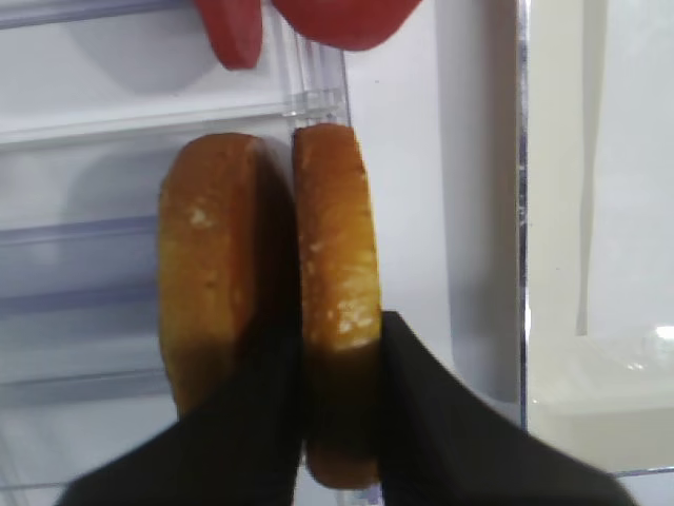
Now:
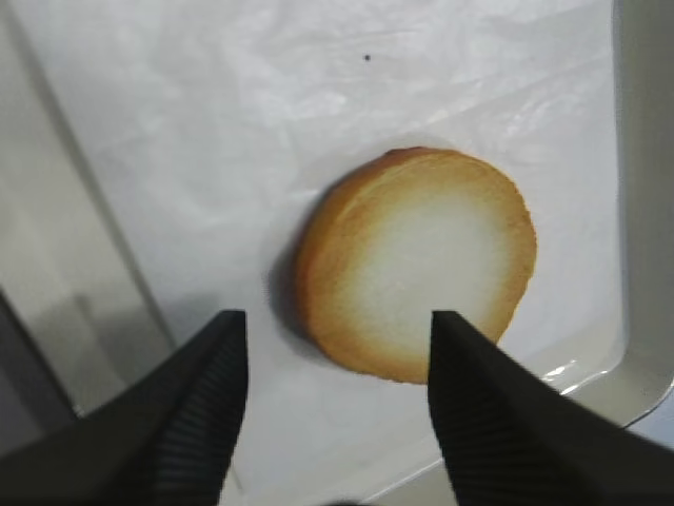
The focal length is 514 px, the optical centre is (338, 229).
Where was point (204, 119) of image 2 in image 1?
out of view
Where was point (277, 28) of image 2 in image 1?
out of view
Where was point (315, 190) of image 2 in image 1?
out of view
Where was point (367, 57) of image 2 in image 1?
out of view
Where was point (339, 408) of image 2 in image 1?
out of view
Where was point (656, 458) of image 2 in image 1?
on the gripper
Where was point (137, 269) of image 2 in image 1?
[595, 56]
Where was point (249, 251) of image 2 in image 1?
out of view
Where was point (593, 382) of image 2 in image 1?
out of view
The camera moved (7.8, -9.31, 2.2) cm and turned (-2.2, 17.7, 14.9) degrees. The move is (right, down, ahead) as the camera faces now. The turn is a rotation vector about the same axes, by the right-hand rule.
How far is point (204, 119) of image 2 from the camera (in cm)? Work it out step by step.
Match in image 1: out of view, so can't triangulate
Depth by eye ~ 16.2 cm
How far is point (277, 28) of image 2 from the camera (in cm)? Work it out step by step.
Match in image 1: out of view, so can't triangulate
Depth by eye ~ 16.2 cm
